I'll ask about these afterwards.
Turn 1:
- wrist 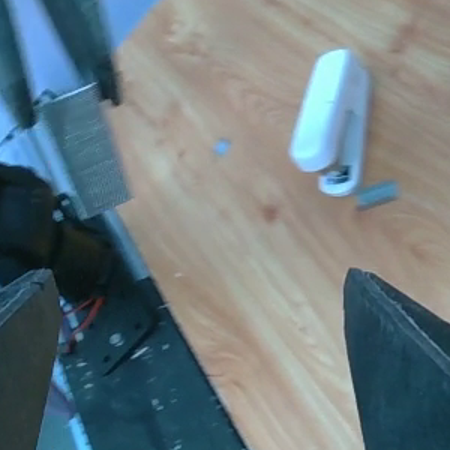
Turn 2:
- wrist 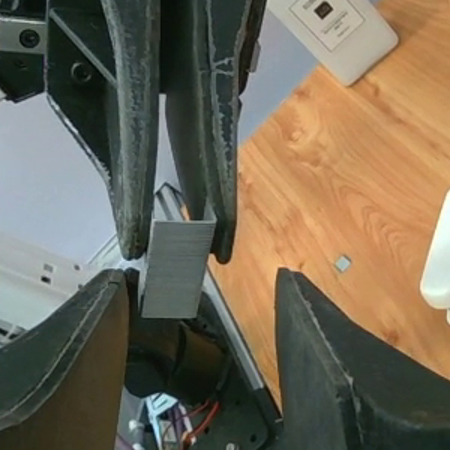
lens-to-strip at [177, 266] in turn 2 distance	13.2 cm.
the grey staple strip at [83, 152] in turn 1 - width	1.1 cm.
